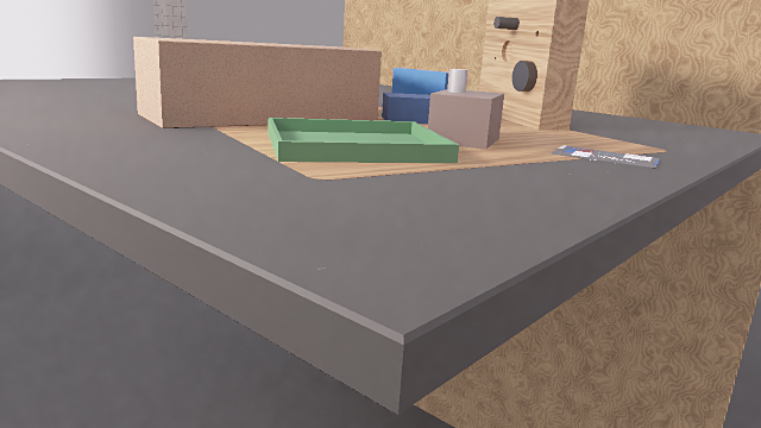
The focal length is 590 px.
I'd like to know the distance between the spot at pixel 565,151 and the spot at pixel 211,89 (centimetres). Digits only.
32.8

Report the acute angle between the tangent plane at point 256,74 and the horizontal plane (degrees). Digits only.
90

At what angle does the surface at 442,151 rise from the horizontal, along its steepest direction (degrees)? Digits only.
89

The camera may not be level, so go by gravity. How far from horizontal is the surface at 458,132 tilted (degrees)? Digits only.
90

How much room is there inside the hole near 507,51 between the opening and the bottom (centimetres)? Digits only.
0.6

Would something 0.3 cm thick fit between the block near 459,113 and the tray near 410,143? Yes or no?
yes

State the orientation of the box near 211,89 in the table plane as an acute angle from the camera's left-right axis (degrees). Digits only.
34

